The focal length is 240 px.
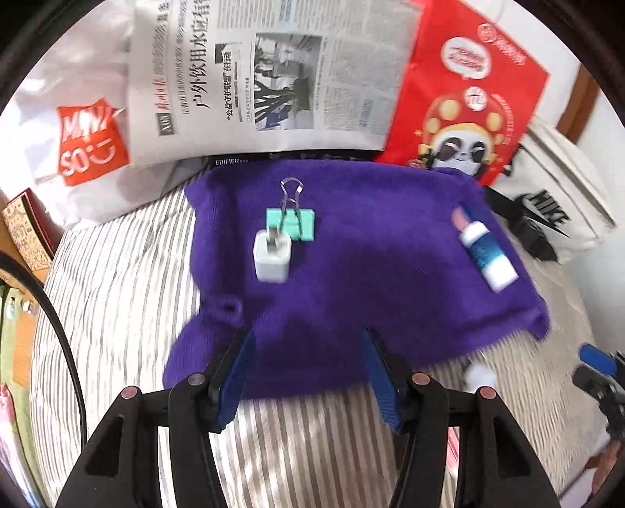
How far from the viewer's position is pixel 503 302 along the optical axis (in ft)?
0.67

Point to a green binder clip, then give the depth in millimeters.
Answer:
(291, 224), 207 millimeters

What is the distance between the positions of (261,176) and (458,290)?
8.99 inches

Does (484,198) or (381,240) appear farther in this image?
(484,198)

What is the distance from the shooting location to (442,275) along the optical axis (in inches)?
8.41

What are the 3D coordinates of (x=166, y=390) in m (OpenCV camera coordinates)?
(-0.054, 0.045, 0.070)

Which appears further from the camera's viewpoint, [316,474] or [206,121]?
[206,121]

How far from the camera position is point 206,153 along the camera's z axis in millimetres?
158

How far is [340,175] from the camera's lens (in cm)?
24.1

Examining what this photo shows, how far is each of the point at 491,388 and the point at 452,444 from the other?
4.73 inches

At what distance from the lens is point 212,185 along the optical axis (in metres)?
0.20

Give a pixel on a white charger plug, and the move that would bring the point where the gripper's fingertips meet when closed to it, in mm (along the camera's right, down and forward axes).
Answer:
(272, 260), offset (-25, -42, 39)

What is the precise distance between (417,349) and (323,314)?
8.2 centimetres

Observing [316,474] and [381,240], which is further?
[381,240]

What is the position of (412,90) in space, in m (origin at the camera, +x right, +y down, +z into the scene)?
(0.113, -0.195, 0.187)

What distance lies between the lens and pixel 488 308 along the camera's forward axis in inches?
7.80

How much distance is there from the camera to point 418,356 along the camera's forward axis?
167 millimetres

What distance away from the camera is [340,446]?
0.13 meters

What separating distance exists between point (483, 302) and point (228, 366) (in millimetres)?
245
